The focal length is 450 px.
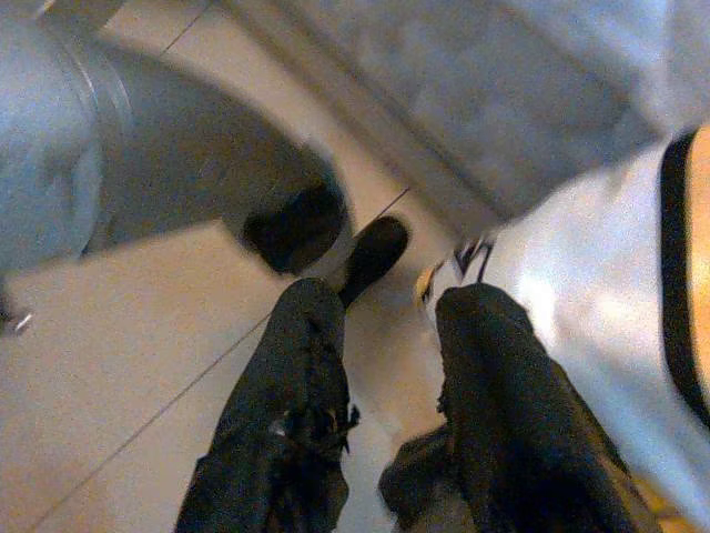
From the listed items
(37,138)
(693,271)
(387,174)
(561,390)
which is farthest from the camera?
(387,174)

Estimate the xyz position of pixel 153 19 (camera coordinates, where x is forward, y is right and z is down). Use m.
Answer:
(0.897, -0.407, -0.489)

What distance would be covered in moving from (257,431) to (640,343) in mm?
95

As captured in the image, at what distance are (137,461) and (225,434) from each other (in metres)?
0.756

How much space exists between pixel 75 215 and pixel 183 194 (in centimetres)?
5.4

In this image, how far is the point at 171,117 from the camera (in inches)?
7.71

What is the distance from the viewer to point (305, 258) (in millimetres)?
356

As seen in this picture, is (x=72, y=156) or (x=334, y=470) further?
(x=72, y=156)

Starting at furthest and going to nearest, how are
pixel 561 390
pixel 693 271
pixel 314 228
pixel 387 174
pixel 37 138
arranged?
1. pixel 387 174
2. pixel 314 228
3. pixel 37 138
4. pixel 693 271
5. pixel 561 390

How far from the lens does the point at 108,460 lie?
2.303 ft

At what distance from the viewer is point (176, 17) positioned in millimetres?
878

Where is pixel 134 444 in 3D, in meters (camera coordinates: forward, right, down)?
(0.695, -0.343, 0.280)

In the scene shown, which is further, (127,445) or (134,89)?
(127,445)

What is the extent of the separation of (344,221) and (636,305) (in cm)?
27.3

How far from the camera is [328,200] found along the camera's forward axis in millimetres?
347

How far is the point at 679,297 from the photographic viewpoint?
10.5 cm

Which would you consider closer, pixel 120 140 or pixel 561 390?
pixel 561 390

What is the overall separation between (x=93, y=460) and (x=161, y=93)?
722 mm

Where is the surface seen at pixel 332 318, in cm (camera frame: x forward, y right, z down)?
(8.6, -0.5, 1.0)

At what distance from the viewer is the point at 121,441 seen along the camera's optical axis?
703 millimetres

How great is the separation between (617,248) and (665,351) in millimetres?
31

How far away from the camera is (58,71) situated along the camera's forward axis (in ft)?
0.509

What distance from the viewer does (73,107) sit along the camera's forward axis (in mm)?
158
